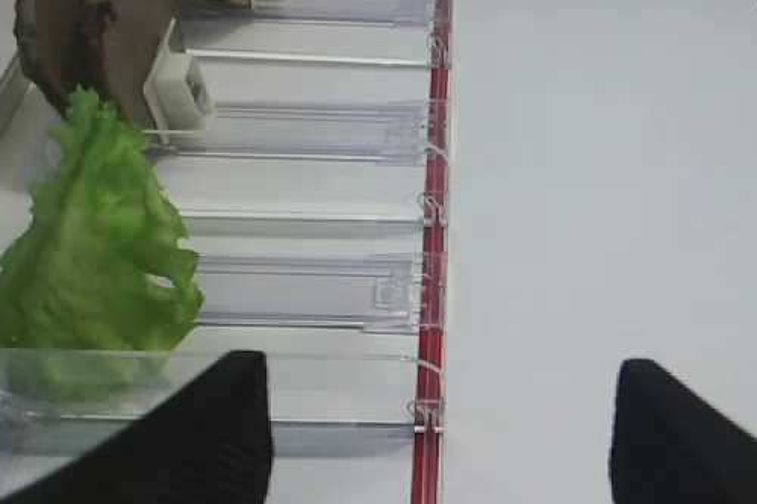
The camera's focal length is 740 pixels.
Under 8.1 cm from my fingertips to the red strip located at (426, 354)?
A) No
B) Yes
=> A
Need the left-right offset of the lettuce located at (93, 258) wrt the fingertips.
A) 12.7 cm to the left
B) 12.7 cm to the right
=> A
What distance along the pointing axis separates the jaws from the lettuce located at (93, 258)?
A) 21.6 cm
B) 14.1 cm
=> B
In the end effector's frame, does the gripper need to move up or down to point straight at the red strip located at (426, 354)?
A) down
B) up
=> A
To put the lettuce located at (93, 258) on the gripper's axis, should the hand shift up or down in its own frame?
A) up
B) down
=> B
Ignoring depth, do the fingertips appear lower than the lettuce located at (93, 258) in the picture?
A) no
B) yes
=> B
